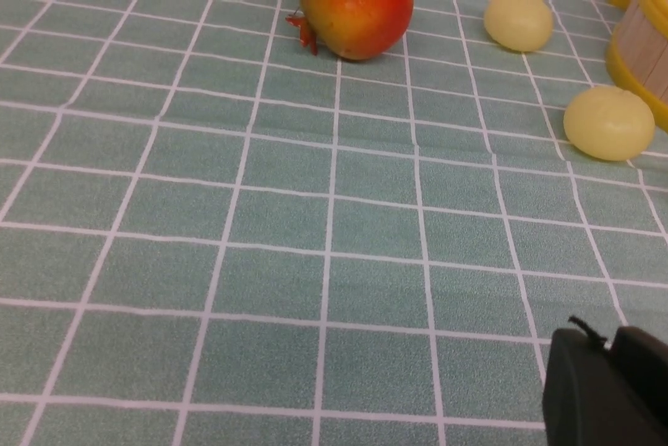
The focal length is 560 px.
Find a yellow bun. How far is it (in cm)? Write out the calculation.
Location: (609, 119)
Endpoints: (598, 158), (621, 89)
Apparent span = sqrt((621 - 598)^2 + (158 - 89)^2) = 73 px
Real span: about 4.4 cm
Distance = focal length * real span / apparent span = 560 * 4.4 / 73 = 33.8 cm
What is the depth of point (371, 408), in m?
0.214
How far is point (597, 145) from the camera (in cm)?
33.9
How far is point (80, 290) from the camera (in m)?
0.225
